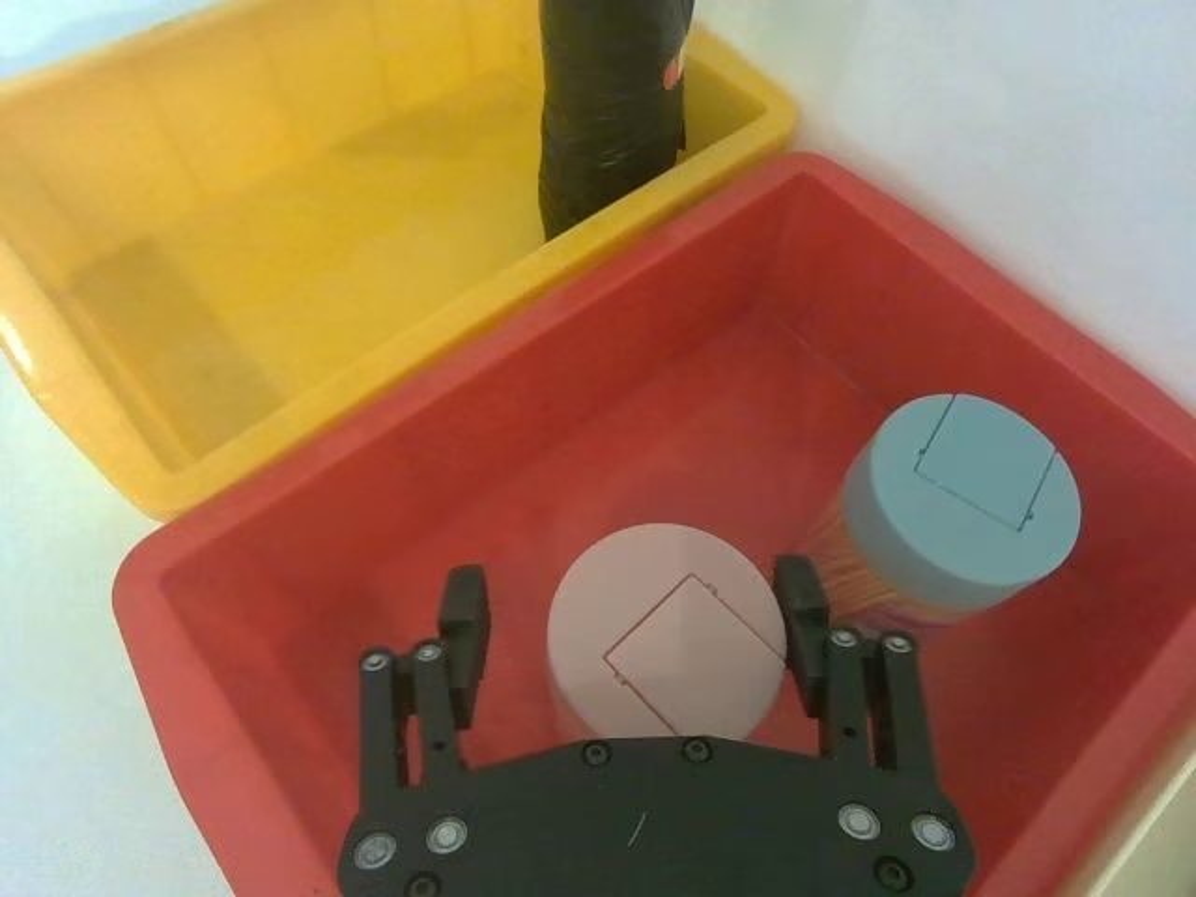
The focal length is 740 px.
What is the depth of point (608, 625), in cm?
15.1
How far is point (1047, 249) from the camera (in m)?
0.216
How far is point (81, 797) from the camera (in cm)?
20.9
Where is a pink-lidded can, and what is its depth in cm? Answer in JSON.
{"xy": [664, 645], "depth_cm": 14.9}
